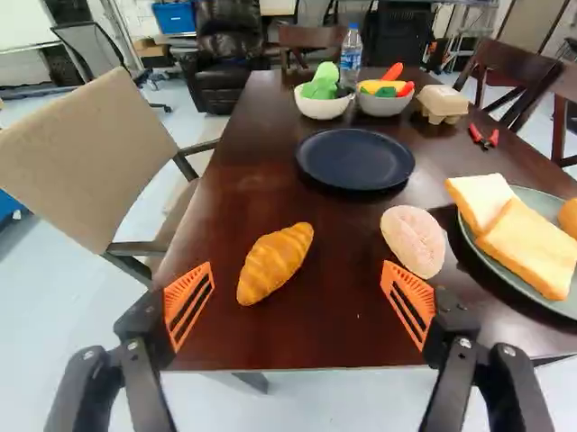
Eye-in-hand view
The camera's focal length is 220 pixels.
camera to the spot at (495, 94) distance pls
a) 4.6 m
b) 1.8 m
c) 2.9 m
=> c) 2.9 m
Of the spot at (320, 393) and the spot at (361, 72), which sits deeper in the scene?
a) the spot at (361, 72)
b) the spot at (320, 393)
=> a) the spot at (361, 72)
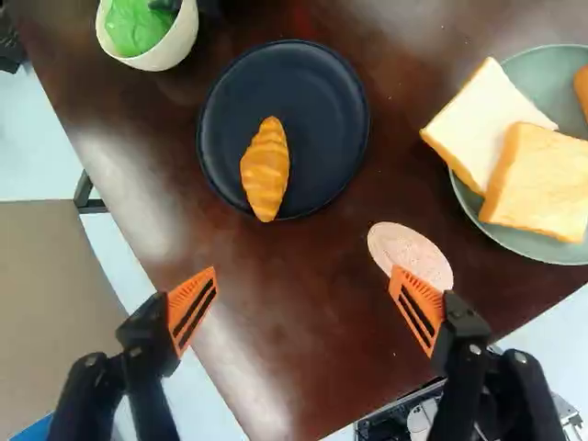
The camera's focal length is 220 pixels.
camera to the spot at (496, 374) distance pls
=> 0.1 m
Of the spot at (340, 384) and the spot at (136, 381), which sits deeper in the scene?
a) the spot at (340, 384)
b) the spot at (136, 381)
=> a) the spot at (340, 384)
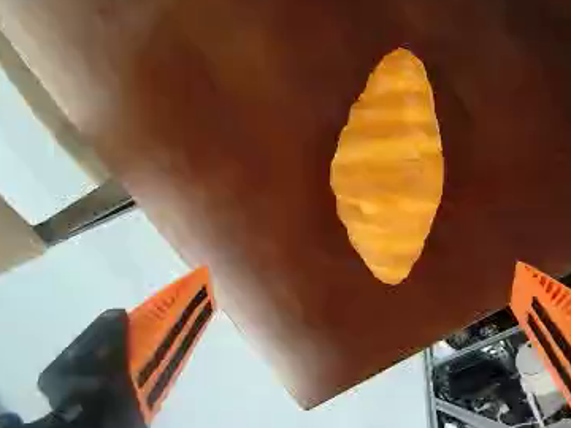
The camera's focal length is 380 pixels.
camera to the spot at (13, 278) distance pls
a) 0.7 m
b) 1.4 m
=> b) 1.4 m
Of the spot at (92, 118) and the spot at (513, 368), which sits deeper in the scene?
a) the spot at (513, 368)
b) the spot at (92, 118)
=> a) the spot at (513, 368)
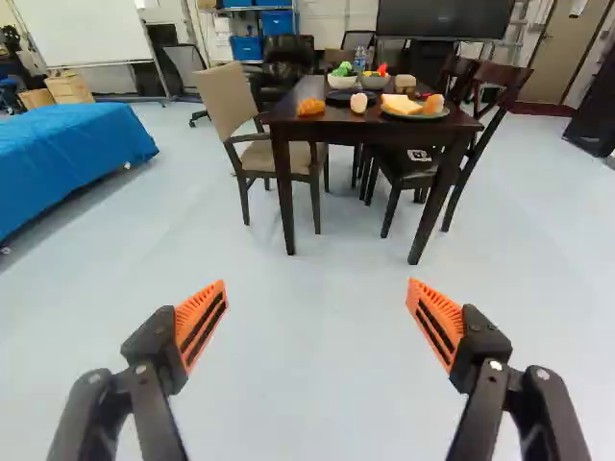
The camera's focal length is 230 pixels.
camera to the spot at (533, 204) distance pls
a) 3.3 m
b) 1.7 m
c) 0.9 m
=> b) 1.7 m
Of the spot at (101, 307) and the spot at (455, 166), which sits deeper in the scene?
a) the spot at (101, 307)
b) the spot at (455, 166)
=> a) the spot at (101, 307)
